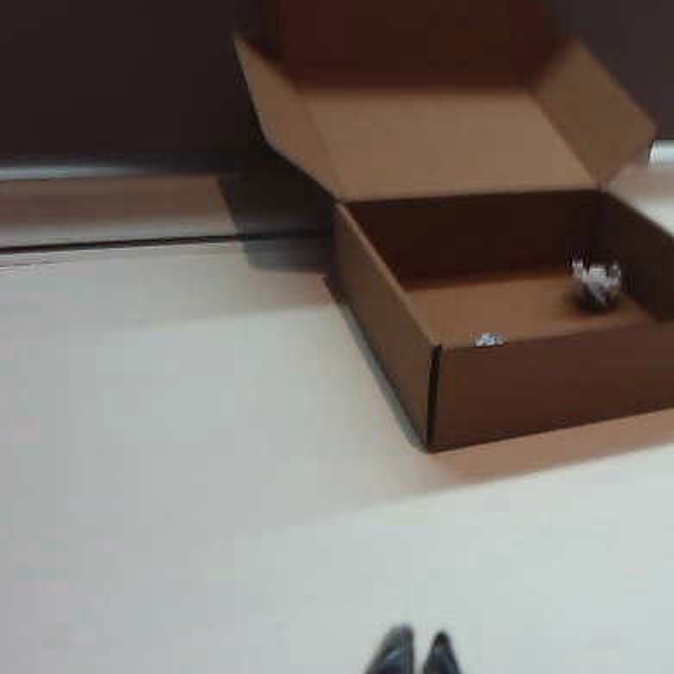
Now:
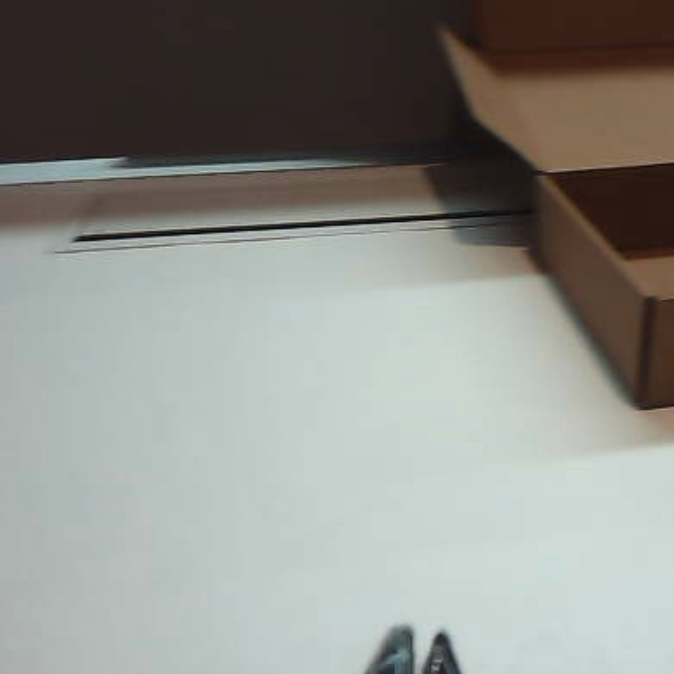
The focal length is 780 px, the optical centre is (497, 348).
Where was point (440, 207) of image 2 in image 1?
[234, 227]
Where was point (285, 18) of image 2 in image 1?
[56, 15]
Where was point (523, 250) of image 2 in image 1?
[319, 277]
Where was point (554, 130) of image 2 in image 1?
[354, 153]
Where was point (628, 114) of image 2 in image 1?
[430, 140]
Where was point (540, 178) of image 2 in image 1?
[338, 206]
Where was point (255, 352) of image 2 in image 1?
[14, 401]
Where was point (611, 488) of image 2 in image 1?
[396, 540]
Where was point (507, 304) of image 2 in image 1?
[303, 338]
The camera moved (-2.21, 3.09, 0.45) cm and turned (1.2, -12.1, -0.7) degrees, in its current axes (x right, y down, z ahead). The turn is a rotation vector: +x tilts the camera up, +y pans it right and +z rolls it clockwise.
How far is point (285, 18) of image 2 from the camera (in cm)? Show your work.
Match in image 1: (56, 15)
Lens distortion: small
Without the rotation = (56, 15) rotated by (-1.2, 12.1, 0.7) degrees = (259, 58)
Disparity in y = 58 - 18 = 40 px
Pixels from centre = 58 - 348 = -290 px
Depth = (focal length * move down - pixels from centre * move ahead) / disparity = (780 * 3.09 - (-290) * 0.45) / 40 = (2410.2 - (-130.5)) / 40 = 2540.7 / 40 = 63.5 cm
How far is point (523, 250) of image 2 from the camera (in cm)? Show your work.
Match in image 1: (319, 277)
Lens distortion: small
Without the rotation = (319, 277) rotated by (-1.2, 12.1, 0.7) degrees = (488, 294)
Disparity in y = 294 - 250 = 44 px
Pixels from centre = 294 - 348 = -54 px
Depth = (focal length * move down - pixels from centre * move ahead) / disparity = (780 * 3.09 - (-54) * 0.45) / 44 = (2410.2 - (-24.3)) / 44 = 2434.5 / 44 = 55.3 cm
